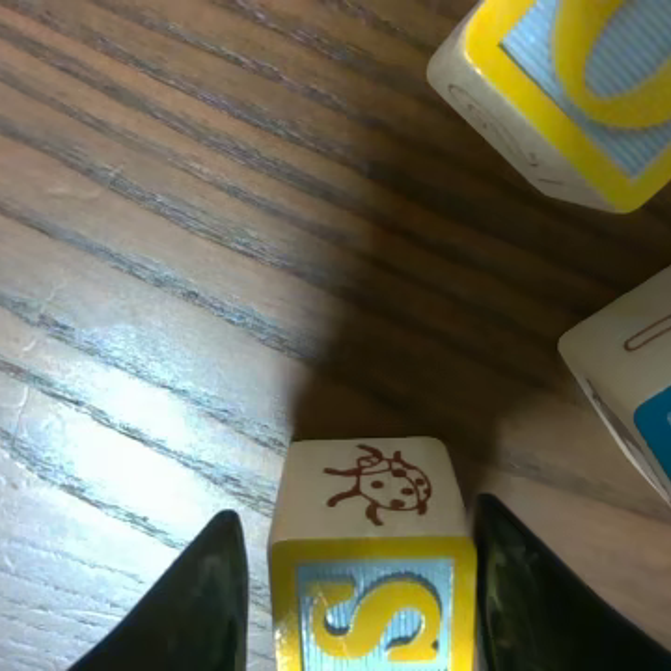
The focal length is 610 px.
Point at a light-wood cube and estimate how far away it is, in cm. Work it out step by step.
Location: (369, 543)
Edge pixels: (269, 554), (474, 554)
Size in the image = 474 - 269 = 205 px
Actual size ≈ 2.9 cm
Distance = focal length · actual size / size in the image = 610 · 2.9 / 205 = 8.6 cm
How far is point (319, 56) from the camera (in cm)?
9.5
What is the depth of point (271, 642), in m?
0.129
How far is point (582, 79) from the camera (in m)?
0.068
